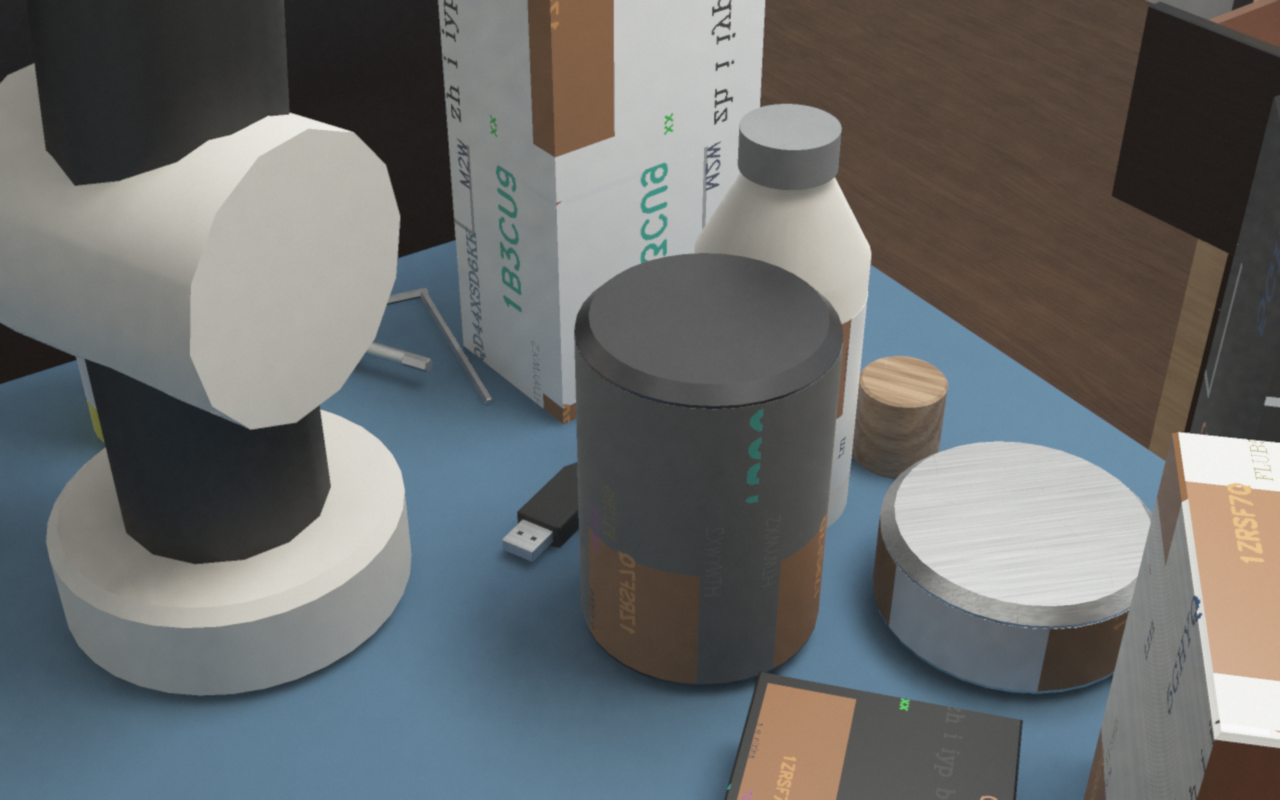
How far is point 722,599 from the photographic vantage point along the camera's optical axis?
46.0cm

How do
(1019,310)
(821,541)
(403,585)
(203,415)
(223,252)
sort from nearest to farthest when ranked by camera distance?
(223,252) → (203,415) → (821,541) → (403,585) → (1019,310)

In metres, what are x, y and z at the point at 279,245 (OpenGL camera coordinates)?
(-0.092, 0.039, -0.417)

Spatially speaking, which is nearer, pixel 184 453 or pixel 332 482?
pixel 184 453

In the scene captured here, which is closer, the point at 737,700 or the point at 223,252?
the point at 223,252

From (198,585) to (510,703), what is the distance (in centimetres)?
9.6

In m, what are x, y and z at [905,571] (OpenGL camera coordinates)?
(0.078, -0.050, -0.481)

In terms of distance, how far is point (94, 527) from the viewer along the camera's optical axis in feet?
1.606

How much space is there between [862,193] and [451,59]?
1.985 m

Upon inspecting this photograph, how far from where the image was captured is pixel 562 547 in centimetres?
53.6

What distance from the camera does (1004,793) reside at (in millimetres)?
415

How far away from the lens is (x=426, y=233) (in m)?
0.893

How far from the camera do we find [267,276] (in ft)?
1.367

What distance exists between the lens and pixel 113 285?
407 millimetres

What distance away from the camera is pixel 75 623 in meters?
0.485

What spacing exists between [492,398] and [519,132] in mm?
110

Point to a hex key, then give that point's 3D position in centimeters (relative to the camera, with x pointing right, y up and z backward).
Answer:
(448, 337), at (-7.4, 2.4, -63.1)

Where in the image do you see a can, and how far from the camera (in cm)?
[1010,565], 47.7 cm

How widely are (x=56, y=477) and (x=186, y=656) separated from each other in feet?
0.427
